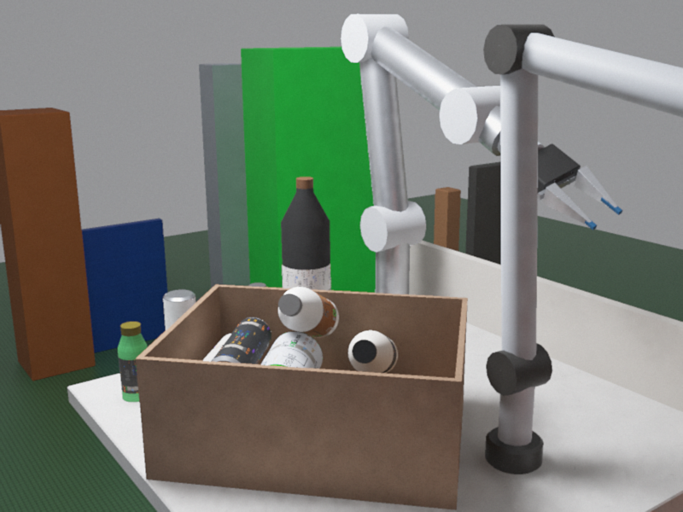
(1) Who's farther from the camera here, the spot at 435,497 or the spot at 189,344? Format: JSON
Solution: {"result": "spot at 189,344"}
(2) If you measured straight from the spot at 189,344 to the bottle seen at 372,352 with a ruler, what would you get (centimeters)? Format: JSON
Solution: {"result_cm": 30.3}
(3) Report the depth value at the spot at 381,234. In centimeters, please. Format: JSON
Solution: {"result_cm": 148.6}
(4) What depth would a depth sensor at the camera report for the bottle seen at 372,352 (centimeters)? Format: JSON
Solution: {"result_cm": 96.1}
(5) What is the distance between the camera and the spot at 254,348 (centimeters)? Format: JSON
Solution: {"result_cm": 105.1}
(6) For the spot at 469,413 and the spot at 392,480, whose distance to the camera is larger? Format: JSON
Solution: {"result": "spot at 469,413"}
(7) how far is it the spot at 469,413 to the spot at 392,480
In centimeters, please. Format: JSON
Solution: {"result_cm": 27.2}
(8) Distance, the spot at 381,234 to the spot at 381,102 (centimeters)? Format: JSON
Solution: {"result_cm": 24.9}
